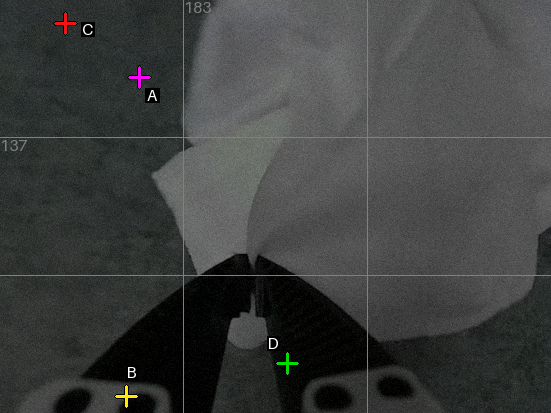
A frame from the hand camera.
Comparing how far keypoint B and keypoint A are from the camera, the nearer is keypoint B.
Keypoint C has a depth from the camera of 17.1 centimetres.
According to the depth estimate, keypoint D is 8.5 centimetres from the camera.
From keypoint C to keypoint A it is 3.7 centimetres.
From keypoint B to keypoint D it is 3.3 centimetres.
